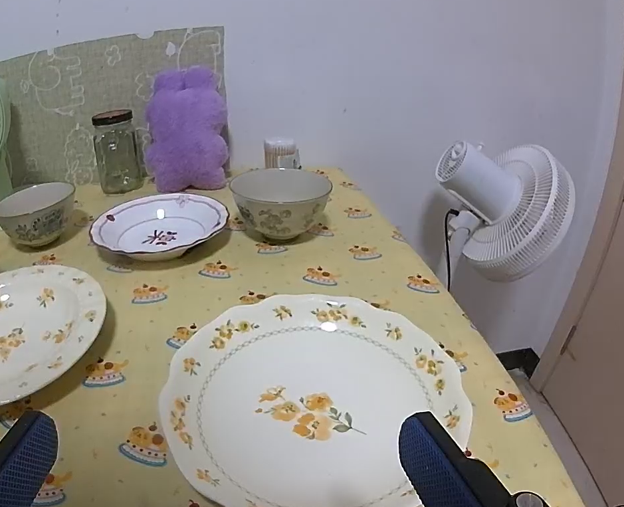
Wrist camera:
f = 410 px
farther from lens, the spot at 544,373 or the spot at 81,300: The spot at 544,373.
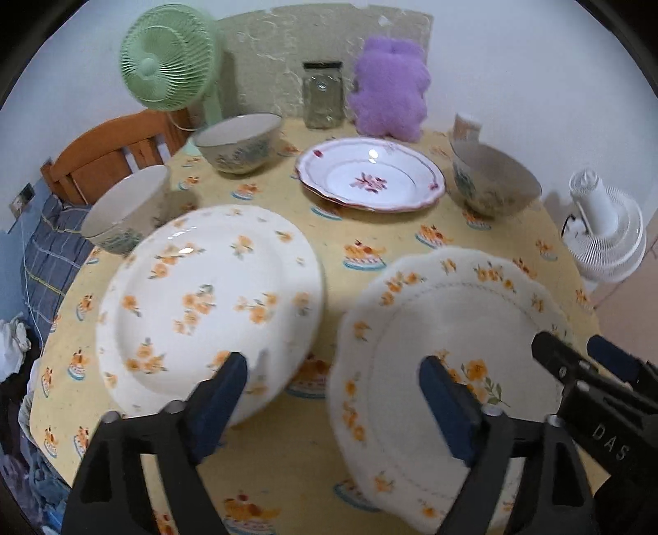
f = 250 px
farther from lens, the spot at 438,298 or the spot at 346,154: The spot at 346,154.
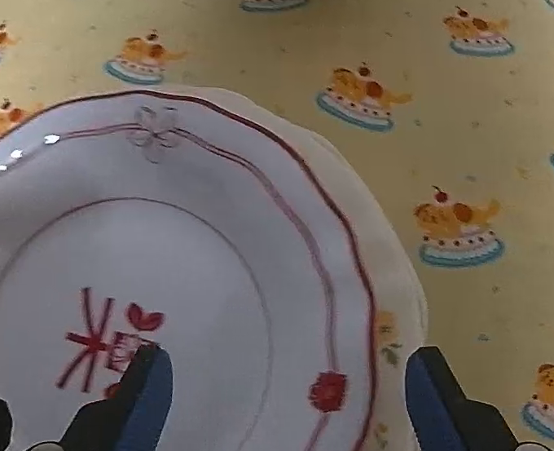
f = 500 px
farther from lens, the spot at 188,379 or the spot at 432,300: The spot at 432,300.
